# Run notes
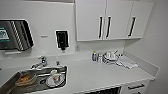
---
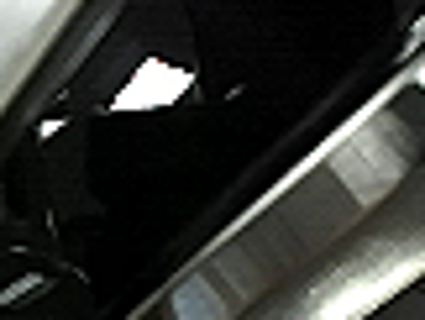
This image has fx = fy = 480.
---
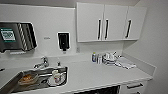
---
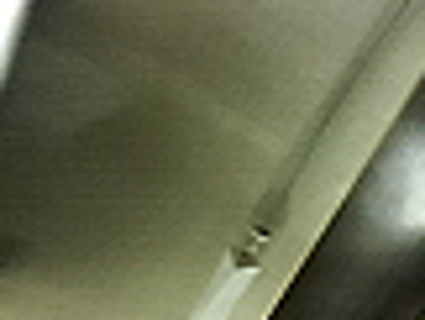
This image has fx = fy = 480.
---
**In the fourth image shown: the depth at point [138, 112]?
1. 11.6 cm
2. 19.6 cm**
2. 19.6 cm

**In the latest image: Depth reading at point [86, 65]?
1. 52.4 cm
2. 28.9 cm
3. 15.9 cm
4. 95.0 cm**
3. 15.9 cm

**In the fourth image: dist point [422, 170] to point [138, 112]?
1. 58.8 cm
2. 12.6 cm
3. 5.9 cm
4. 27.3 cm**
2. 12.6 cm

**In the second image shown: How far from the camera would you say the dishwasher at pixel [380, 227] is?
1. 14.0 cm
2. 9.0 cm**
1. 14.0 cm

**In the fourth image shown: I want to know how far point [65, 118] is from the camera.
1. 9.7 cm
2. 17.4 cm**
2. 17.4 cm

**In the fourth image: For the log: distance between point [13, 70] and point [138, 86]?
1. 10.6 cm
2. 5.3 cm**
2. 5.3 cm

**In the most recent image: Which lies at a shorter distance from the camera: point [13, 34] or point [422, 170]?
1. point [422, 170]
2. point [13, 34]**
1. point [422, 170]

